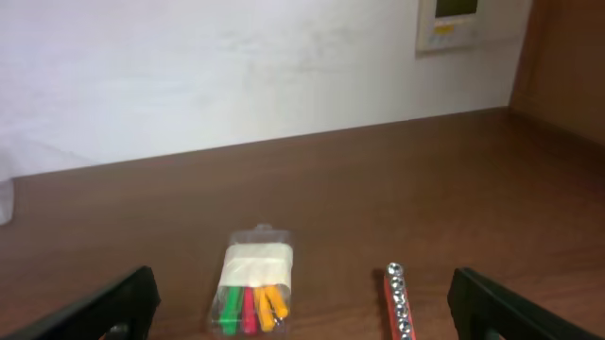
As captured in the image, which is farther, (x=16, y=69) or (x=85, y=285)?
(x=16, y=69)

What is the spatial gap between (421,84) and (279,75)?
0.956 ft

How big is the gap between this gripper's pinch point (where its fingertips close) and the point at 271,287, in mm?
193

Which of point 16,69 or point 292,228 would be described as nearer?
point 292,228

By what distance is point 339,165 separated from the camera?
0.515m

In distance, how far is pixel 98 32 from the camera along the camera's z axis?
496 millimetres

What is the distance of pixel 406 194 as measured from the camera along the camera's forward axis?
0.429 meters

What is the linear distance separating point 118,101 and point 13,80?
16.0 cm

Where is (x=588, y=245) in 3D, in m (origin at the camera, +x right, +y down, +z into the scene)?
(0.305, 0.081, 0.322)

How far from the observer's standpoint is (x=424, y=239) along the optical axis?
13.78 inches

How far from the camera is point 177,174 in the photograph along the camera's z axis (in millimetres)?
541

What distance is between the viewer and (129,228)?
41.6cm

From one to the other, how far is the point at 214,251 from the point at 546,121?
0.664 m

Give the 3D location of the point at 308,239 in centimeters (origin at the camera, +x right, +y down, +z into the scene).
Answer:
(1.1, 8.4, 36.7)

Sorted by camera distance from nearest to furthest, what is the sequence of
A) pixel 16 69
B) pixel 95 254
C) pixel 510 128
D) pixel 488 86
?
1. pixel 95 254
2. pixel 16 69
3. pixel 510 128
4. pixel 488 86

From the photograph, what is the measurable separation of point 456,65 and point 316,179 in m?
0.394

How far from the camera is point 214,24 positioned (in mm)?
516

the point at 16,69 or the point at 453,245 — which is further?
the point at 16,69

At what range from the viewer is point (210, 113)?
587mm

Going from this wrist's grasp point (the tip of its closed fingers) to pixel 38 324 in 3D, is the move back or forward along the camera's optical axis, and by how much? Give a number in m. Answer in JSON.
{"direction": "back", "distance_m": 0.035}

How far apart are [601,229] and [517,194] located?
3.46 inches

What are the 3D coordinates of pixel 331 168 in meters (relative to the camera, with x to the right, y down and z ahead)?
(0.052, 0.000, 0.511)

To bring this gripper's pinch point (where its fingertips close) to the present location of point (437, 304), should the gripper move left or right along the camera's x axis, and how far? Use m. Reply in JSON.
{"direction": "right", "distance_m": 0.125}

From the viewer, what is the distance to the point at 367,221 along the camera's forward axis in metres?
0.385

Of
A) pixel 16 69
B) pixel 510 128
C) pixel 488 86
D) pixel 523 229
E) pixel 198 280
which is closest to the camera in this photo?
pixel 198 280

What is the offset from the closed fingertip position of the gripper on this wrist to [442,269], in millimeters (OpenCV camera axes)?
(146, 68, 216)

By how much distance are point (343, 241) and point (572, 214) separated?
27.7 centimetres
